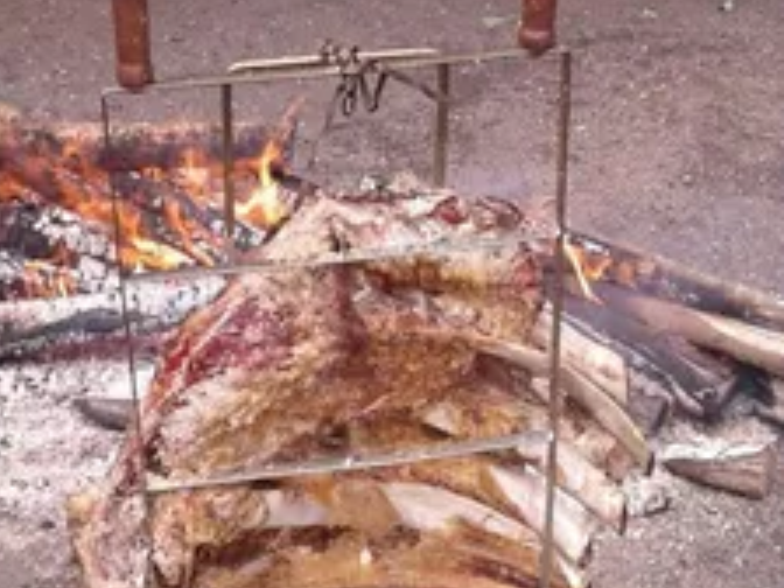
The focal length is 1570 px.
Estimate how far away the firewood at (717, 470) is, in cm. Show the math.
Edge pixels: (660, 465), (773, 462)
True span ≈ 29.7 cm
Span in pixels = √((773 - 660)² + (465 - 462)²) = 113 px
Depth = focal length × true span / span in pixels = 1570 × 29.7 / 113 = 412.6 cm
